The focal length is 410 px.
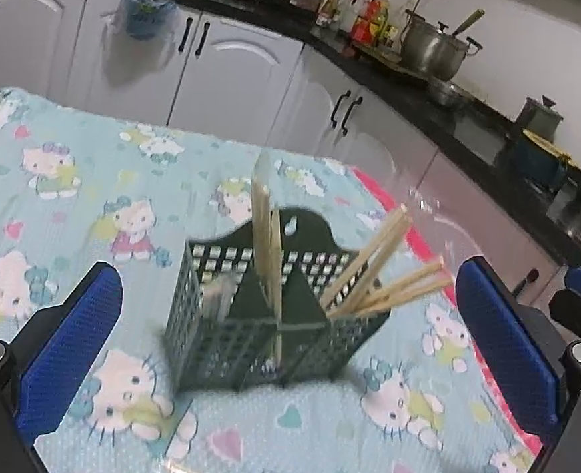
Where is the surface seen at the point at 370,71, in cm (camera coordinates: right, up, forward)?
(23.1, 46.3, 109.0)

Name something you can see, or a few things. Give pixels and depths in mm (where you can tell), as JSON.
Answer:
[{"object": "black counter", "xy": [484, 132]}, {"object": "Hello Kitty tablecloth", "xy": [18, 212], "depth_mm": 405}, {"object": "dark green slotted utensil holder", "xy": [278, 319], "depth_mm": 313}]

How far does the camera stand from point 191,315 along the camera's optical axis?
303mm

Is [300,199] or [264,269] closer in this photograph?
[264,269]

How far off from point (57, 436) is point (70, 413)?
2.5cm

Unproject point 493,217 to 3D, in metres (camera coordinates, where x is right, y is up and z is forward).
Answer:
(0.385, 0.023, 0.716)

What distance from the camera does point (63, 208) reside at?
447mm

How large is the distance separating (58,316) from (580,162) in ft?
4.344

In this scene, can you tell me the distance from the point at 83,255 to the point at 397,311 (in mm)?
402

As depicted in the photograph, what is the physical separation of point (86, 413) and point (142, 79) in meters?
1.306

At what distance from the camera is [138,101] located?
1378mm

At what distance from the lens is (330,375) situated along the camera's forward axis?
0.418m

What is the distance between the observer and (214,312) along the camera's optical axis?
28.4 cm

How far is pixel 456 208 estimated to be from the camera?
2.621 ft

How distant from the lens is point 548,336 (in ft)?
0.261

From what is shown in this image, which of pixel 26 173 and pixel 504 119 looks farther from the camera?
pixel 504 119

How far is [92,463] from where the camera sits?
25.2 centimetres

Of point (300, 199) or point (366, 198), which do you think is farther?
point (366, 198)
